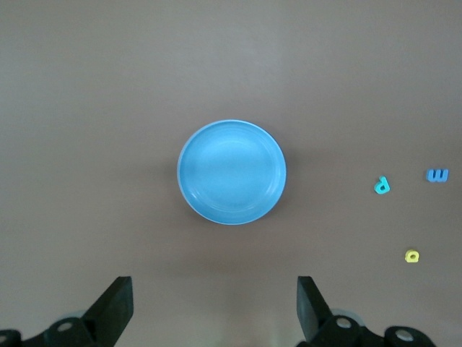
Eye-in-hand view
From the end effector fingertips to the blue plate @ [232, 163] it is thirty-seven centimetres.
